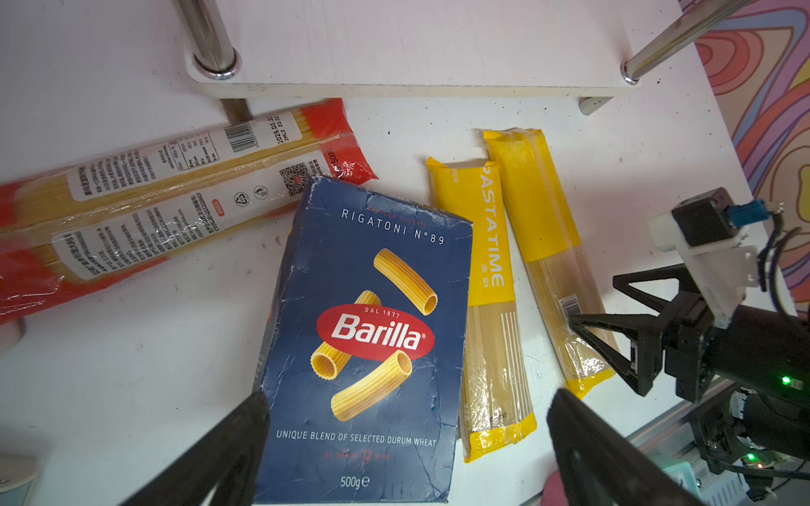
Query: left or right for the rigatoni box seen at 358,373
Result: Left
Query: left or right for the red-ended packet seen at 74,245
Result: Left
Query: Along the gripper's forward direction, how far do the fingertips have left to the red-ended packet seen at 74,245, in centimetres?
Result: 11.4 centimetres
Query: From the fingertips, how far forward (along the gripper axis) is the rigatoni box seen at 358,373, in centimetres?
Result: 7.8 centimetres
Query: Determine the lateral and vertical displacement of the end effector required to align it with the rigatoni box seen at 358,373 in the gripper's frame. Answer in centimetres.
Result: Left: 3.2 centimetres; down: 7.2 centimetres
